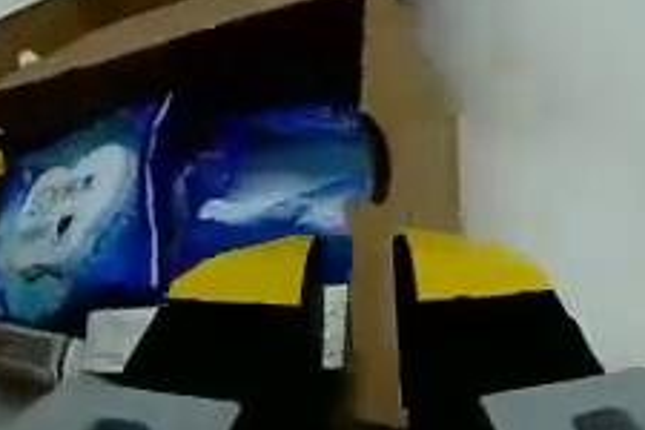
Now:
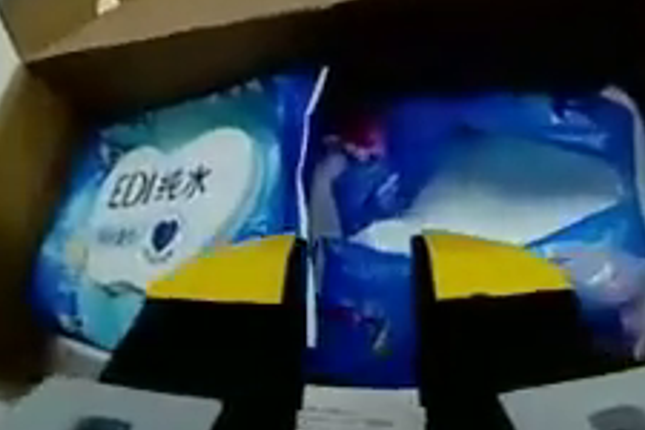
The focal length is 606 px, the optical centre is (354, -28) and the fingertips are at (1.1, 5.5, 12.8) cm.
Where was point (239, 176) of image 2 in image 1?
[114, 177]
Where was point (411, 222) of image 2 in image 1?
[234, 203]
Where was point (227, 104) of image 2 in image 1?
[108, 127]
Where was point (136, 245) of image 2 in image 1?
[46, 237]
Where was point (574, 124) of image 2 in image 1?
[344, 124]
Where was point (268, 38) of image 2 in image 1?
[131, 73]
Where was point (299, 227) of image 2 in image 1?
[149, 212]
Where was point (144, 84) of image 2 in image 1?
[50, 116]
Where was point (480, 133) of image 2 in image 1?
[278, 134]
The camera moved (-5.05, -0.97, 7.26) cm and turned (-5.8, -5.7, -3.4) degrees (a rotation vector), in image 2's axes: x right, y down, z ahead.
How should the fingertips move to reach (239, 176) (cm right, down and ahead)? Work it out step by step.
Match in image 1: (114, 177)
Lens distortion: too large to triangulate
Estimated depth ≈ 20.6 cm
Right of the camera ≈ -4.1 cm
Down from the camera ≈ 7.3 cm
From the fingertips = (right, down, depth) - fingertips = (-4.1, 7.3, 20.6) - (1.1, 5.5, 12.8) = (-5.2, 1.8, 7.8) cm
Is that point where the fingertips would close? no
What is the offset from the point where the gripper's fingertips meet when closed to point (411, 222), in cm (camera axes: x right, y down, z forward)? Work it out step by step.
Match in image 1: (234, 203)
Lens distortion: too large to triangulate
Estimated depth ≈ 16.3 cm
Right of the camera ≈ 1.6 cm
Down from the camera ≈ 7.2 cm
From the fingertips = (right, down, depth) - fingertips = (1.6, 7.2, 16.3) - (1.1, 5.5, 12.8) = (0.5, 1.7, 3.5) cm
Is that point where the fingertips would close? no
